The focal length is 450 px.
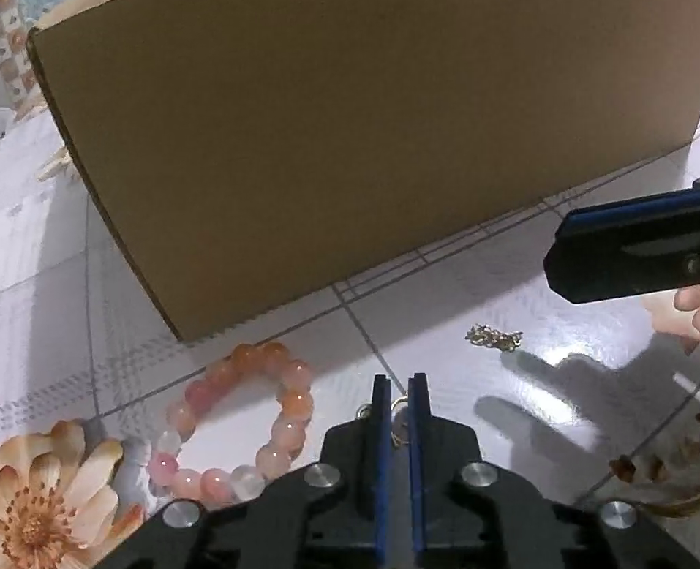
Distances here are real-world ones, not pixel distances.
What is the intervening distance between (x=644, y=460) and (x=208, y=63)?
0.158 metres

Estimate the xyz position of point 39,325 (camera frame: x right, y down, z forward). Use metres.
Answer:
(-0.141, 0.018, 0.167)

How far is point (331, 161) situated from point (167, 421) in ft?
0.319

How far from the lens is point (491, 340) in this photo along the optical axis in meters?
0.141

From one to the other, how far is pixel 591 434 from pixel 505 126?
0.105 metres

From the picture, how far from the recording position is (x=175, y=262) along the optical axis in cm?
12.7

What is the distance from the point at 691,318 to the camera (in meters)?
0.132

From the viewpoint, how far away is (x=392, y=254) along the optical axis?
0.166 meters

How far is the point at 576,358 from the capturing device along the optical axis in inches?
5.18

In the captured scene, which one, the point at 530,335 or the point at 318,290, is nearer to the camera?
the point at 530,335

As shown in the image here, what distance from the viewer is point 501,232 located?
173 mm

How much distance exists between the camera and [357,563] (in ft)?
0.224

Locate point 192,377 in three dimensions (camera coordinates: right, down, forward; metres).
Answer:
(-0.054, 0.032, 0.145)

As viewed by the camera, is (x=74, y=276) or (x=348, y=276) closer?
(x=348, y=276)

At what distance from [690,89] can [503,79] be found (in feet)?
0.465

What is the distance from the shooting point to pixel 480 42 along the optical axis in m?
0.112

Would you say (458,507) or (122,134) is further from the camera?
(122,134)
